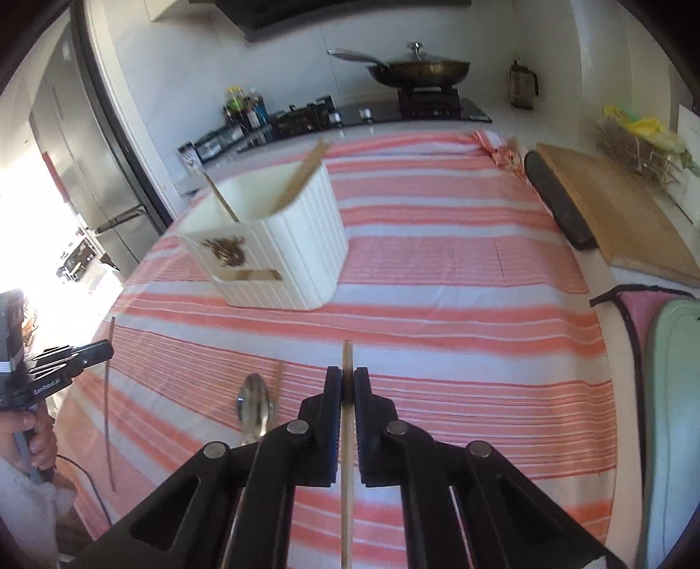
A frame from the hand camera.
Which of these two is further from the camera: the box at pixel column 280, row 245, pixel column 143, row 333?
pixel column 143, row 333
Camera-to-metal spoon at pixel column 254, row 407 range in m? Roughly is fine.
0.22
Is the distance from the camera to pixel column 386, row 515 smaller than the distance from the camera to pixel column 563, row 361?
yes
How far into the scene is pixel column 514, row 412, counting from the camera in m? Roughly is fine.
0.18
